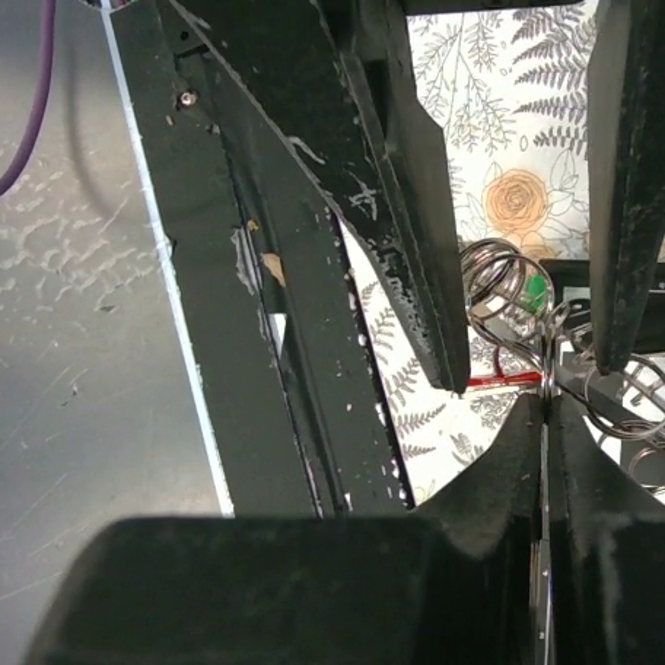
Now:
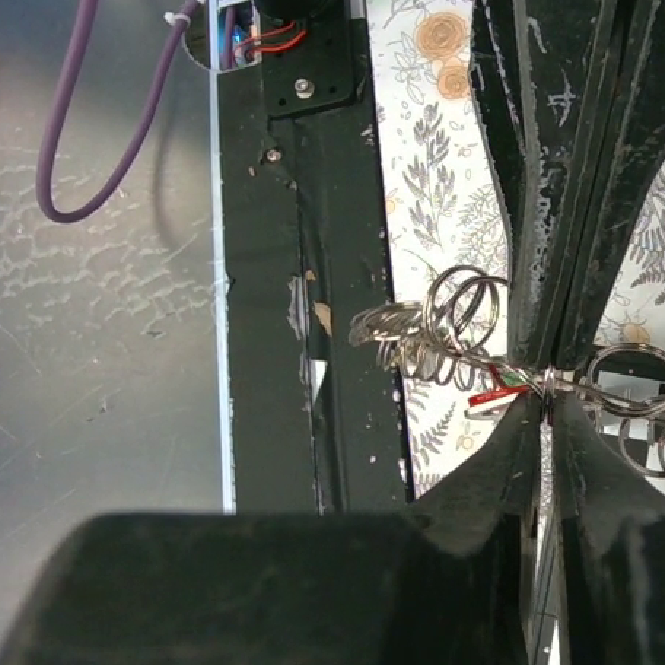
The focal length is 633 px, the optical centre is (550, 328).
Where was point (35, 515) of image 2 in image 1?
[35, 502]
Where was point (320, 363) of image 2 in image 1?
[279, 316]
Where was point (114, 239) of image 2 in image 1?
[45, 215]
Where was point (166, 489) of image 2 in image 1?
[153, 462]
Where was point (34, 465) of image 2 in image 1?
[22, 455]
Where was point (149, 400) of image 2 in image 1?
[117, 376]
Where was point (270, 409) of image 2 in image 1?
[237, 369]
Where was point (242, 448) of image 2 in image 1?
[218, 412]
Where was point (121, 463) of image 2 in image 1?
[104, 442]
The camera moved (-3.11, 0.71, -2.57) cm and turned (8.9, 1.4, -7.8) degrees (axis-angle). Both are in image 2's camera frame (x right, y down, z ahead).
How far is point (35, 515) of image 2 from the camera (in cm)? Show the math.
In image 1: (35, 502)
Lens distortion: too large to triangulate
Depth ≈ 43.7 cm
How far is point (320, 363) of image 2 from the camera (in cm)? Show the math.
In image 1: (279, 316)
Lens distortion: small
Without the rotation = (279, 316) rotated by (-8.9, -1.4, 7.8) degrees = (257, 376)
Shift in x = 257 − 320 = -63 px
Pixels from centre = 257 − 550 = -293 px
Depth = (focal length × move right − pixels from centre × move ahead) ÷ shift = (633 × (-3.11) − (-293) × (-2.57)) ÷ (-63) = (-1968.63 − 753.01) ÷ (-63) = -2721.64 ÷ (-63) = 43.2 cm
